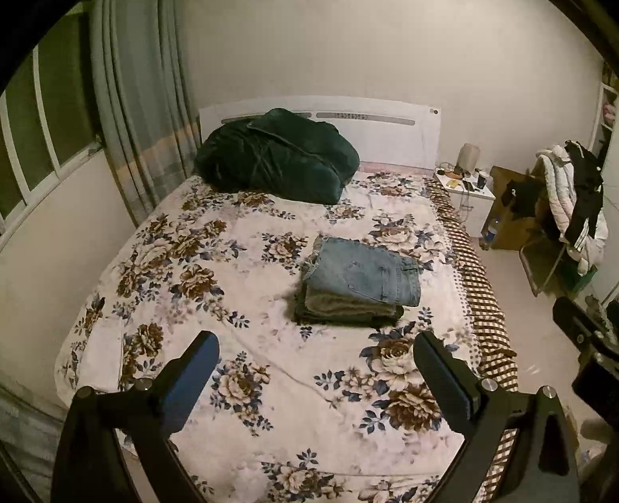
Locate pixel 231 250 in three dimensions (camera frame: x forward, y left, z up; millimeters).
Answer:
(900, 295, 4)

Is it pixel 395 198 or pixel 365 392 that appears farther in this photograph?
pixel 395 198

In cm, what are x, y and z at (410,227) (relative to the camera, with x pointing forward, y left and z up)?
(99.9, -43.2, 10.6)

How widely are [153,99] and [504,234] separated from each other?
285.7 centimetres

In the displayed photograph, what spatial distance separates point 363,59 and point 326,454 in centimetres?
185.3

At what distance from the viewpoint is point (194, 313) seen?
0.698 m

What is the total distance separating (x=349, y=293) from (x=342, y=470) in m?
0.419

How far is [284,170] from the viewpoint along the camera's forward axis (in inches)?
44.47

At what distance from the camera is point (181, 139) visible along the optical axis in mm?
1472

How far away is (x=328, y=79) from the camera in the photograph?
1.303m

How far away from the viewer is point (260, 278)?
801mm

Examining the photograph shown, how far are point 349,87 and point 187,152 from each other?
48.01 inches

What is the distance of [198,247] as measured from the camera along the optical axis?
0.923 m

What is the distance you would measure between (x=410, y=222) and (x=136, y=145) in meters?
1.577

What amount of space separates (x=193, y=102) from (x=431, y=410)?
2.110m

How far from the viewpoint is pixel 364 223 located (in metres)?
1.023

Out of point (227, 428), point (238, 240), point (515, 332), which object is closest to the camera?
point (227, 428)

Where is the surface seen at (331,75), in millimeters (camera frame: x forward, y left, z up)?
(1281, -126, 1129)

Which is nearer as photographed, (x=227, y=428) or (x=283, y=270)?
(x=227, y=428)

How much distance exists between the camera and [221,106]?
4.753 feet

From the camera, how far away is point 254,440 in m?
0.433

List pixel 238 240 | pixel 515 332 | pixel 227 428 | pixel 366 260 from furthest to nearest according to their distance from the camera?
pixel 515 332, pixel 238 240, pixel 366 260, pixel 227 428
